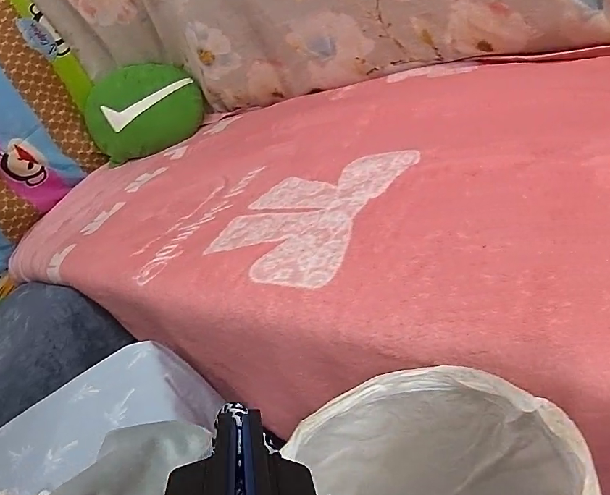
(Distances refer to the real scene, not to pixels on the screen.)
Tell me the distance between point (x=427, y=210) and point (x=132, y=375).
386mm
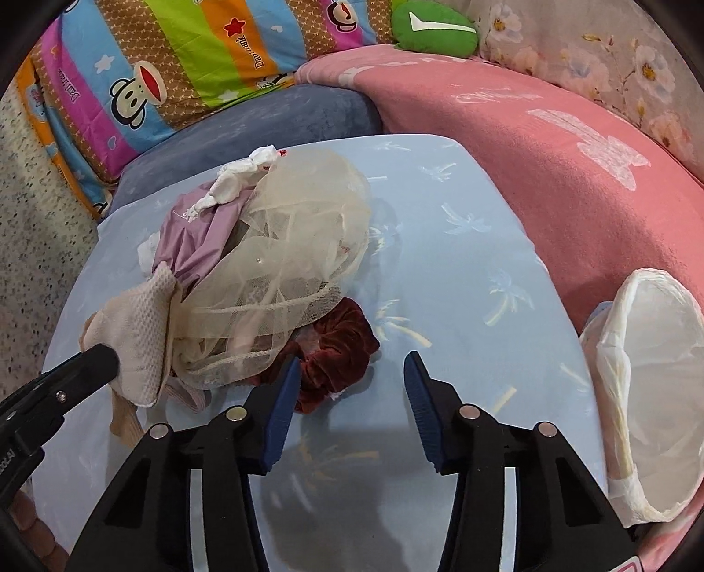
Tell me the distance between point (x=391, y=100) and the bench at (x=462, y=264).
468mm
